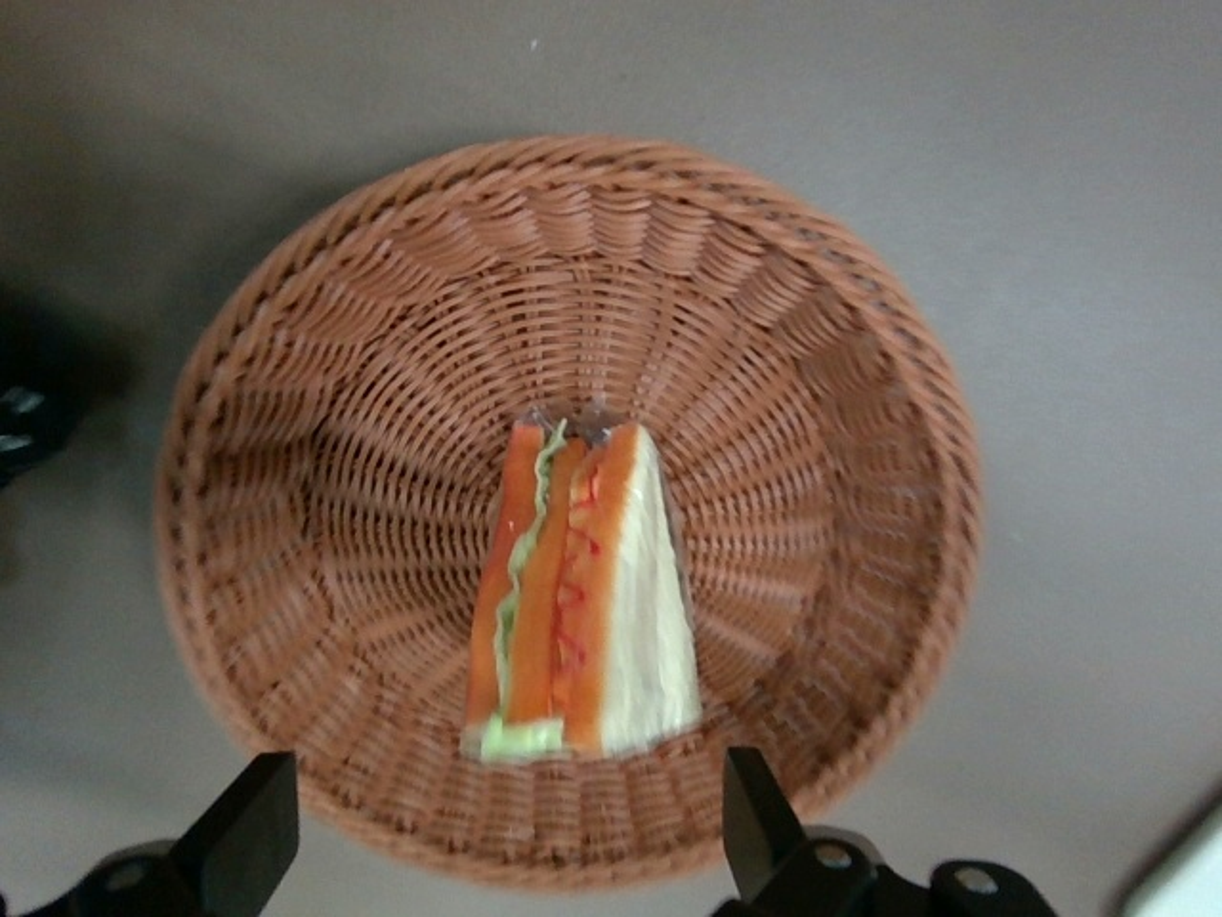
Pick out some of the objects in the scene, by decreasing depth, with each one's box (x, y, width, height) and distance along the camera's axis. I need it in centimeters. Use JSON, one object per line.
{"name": "brown wicker basket", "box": [157, 138, 823, 752], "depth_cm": 27.5}
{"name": "wrapped sandwich", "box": [462, 422, 239, 338], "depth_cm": 21.4}

